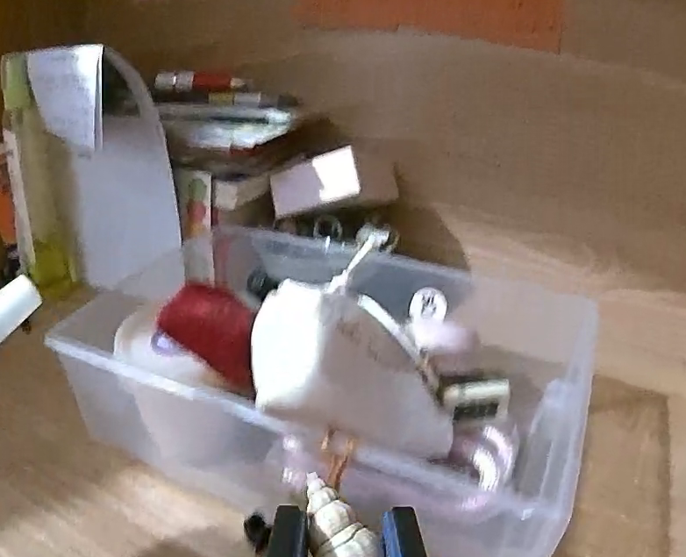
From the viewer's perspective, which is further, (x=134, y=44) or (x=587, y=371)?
(x=134, y=44)

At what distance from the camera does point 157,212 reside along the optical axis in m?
0.393

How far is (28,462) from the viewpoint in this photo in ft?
0.875

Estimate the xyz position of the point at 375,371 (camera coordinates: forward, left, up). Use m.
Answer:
(0.226, -0.014, -0.039)

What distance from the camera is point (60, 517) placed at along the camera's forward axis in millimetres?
234

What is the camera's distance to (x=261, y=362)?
0.727ft

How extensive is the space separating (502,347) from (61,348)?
24.8 cm

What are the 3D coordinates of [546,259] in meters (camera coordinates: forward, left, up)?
(0.402, -0.157, 0.020)

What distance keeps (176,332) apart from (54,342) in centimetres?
7.6

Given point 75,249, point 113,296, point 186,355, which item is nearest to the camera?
point 186,355

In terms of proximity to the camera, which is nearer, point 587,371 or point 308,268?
point 587,371

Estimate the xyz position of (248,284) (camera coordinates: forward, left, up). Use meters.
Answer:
(0.393, 0.068, -0.004)

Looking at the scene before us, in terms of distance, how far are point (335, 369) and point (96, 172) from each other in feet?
1.026

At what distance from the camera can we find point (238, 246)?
38.0 cm

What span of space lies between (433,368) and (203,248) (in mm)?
187

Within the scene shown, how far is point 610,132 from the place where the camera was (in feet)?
1.132

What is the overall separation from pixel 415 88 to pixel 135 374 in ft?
0.968

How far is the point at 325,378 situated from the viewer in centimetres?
19.4

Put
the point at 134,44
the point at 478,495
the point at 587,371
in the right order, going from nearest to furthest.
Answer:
the point at 478,495, the point at 587,371, the point at 134,44

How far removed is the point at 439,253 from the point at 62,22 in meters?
0.457

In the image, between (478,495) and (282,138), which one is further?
(282,138)

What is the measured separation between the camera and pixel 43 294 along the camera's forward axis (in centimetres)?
43.4

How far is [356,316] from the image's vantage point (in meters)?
0.230
